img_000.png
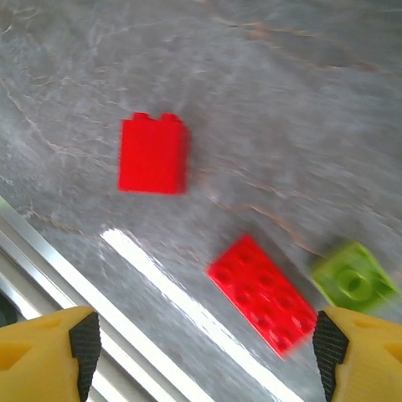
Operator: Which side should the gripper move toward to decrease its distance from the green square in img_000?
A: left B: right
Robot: B
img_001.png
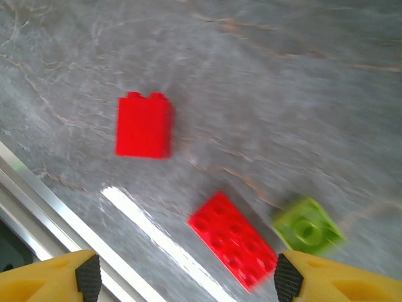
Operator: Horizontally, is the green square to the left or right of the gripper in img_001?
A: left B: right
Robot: B
